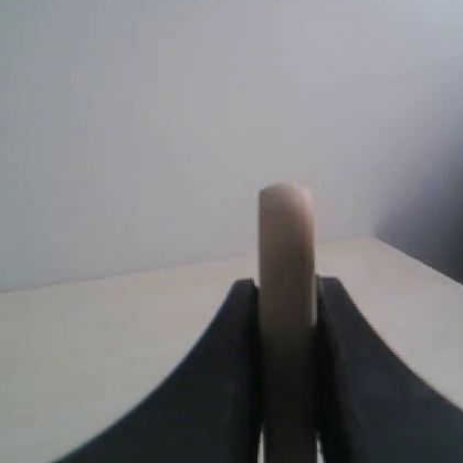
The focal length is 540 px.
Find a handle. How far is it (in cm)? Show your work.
Position in the image: (287, 297)
Edge pixels: (259, 323), (316, 323)
Apparent size = 316 - 259 = 57 px
Actual size ~ 1.0 cm
Depth = focal length * actual size / apparent size = 540 * 1.0 / 57 = 9.5 cm
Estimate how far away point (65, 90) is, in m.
0.46
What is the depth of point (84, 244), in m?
0.54
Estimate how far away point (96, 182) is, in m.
0.52
